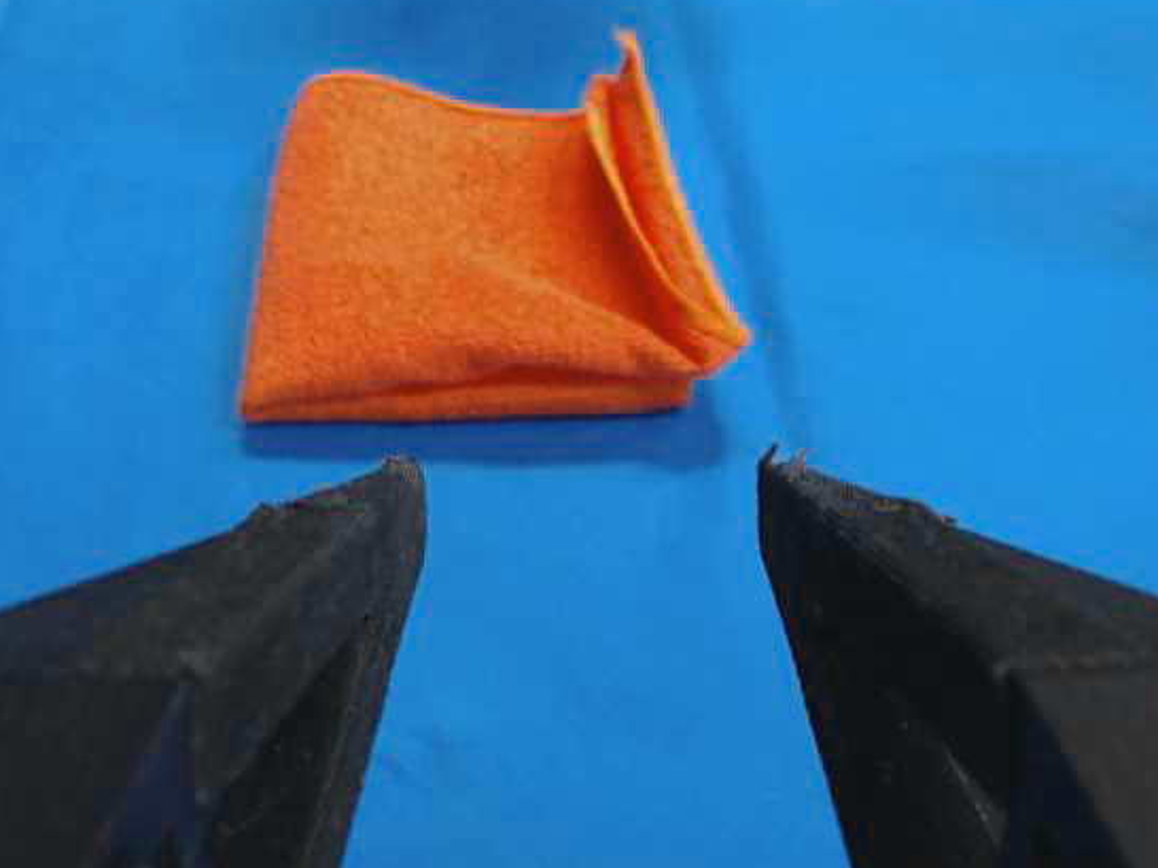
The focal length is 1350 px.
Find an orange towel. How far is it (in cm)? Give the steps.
Position in the image: (471, 257)
Edges: (268, 235), (692, 221)
Span in the image = √((692 - 268)² + (235 - 221)²) = 424 px
Actual span ≈ 13.5 cm
Distance from the camera = focal length · actual span / span in the image = 1350 · 13.5 / 424 = 43.0 cm
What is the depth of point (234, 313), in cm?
43.8
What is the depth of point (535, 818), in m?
0.33
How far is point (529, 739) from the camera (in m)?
0.34
